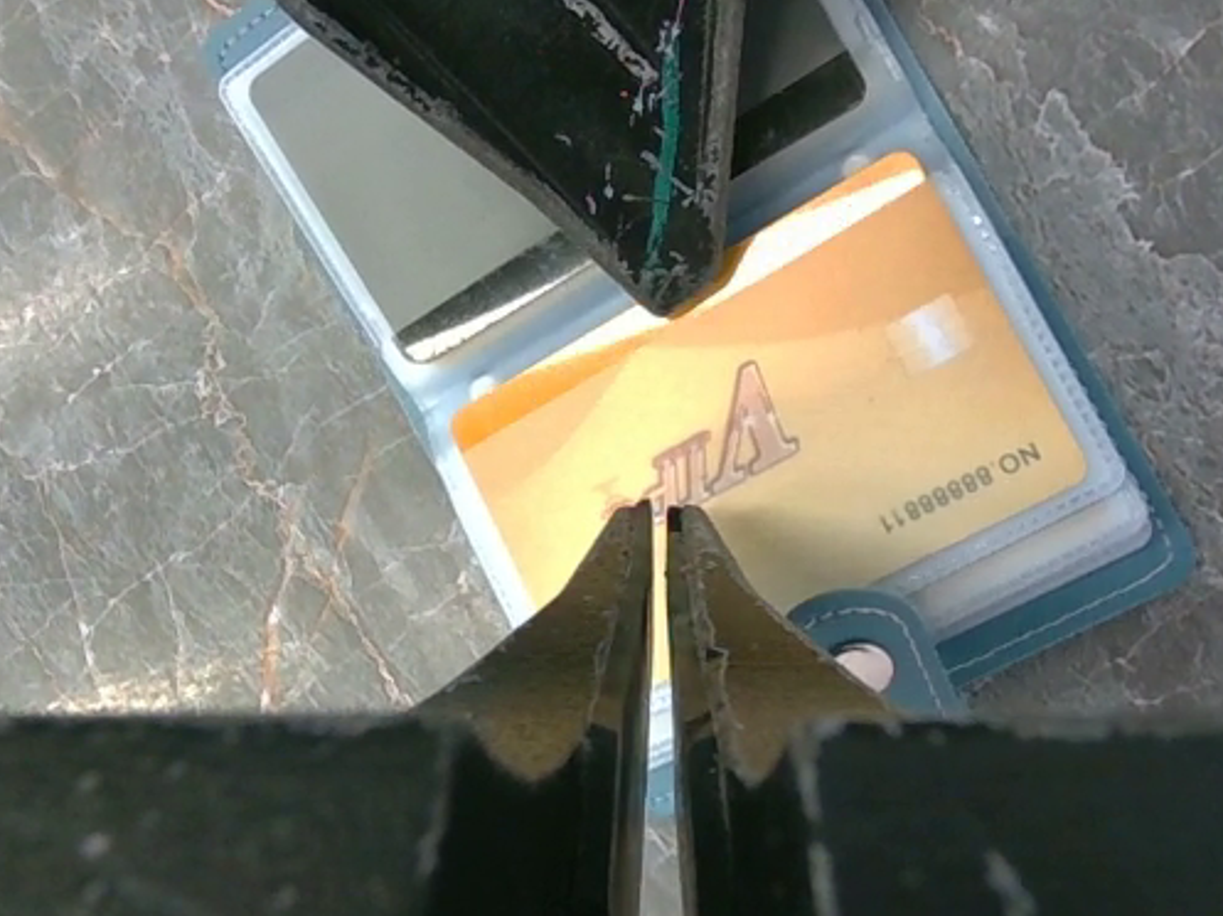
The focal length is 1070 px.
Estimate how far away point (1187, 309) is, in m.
0.16
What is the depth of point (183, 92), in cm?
19.5
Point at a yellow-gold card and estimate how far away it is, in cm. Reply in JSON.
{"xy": [830, 405], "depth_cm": 15.4}
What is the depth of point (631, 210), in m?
0.15
